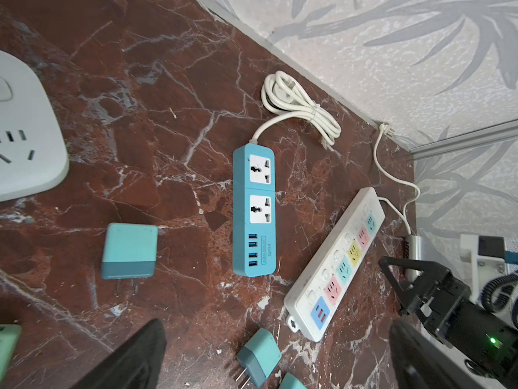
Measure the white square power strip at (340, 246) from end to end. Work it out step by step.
Real size ~ 30.3 cm
Opposite edges: (296, 331), (371, 187)
Apparent size = sqrt((371 - 296)**2 + (331 - 187)**2) = 162 px
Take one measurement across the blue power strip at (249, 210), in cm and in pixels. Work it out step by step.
Real size ~ 5.5 cm
Opposite edges: (233, 210), (275, 210)
Apparent size = 275 - 233 = 42 px
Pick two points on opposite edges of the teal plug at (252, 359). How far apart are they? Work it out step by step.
Real size ~ 4.9 cm
Opposite edges: (240, 350), (271, 373)
Apparent size = sqrt((271 - 240)**2 + (373 - 350)**2) = 39 px
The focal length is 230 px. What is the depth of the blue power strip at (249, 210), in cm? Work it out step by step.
Distance from the camera = focal length * real size / apparent size = 230 * 5.5 / 42 = 30.1 cm
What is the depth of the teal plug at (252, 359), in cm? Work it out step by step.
Distance from the camera = focal length * real size / apparent size = 230 * 4.9 / 39 = 28.9 cm
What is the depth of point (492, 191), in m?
0.617
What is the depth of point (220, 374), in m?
0.275
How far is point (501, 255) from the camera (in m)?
0.286
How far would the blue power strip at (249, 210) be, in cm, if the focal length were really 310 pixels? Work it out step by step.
Distance from the camera = focal length * real size / apparent size = 310 * 5.5 / 42 = 40.6 cm
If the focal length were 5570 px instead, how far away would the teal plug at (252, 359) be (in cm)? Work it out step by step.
Distance from the camera = focal length * real size / apparent size = 5570 * 4.9 / 39 = 699.8 cm
